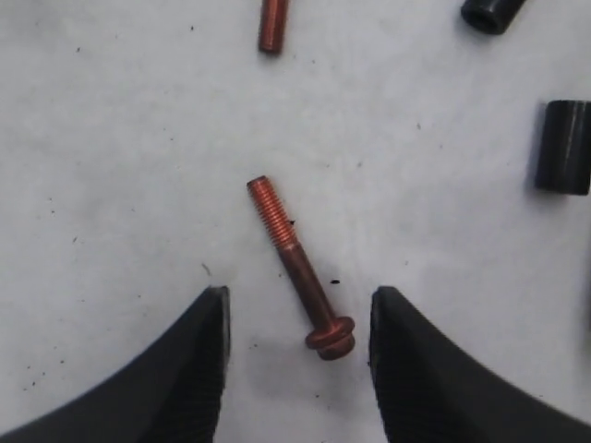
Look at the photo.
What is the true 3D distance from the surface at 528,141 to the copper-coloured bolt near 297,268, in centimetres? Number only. 10.0
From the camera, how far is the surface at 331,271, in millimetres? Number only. 180
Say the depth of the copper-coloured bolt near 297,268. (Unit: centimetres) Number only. 16.9
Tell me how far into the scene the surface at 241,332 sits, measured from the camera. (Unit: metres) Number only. 0.183
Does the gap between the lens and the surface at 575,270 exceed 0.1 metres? yes
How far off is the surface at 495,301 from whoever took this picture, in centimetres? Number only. 18.1
